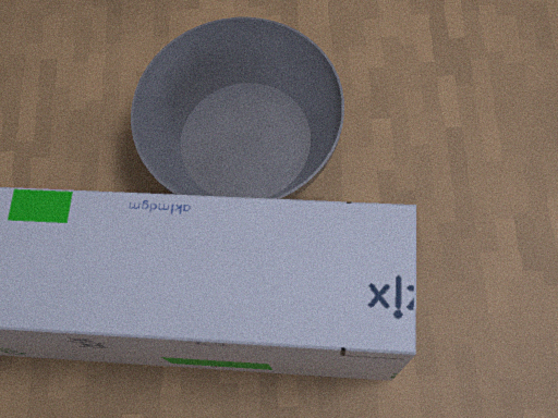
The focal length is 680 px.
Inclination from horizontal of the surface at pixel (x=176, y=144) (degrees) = 49
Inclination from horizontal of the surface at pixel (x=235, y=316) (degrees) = 0
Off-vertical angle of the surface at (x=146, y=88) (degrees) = 9
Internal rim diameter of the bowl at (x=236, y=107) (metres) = 0.094
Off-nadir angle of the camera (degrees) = 20
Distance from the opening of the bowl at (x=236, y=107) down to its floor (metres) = 0.034
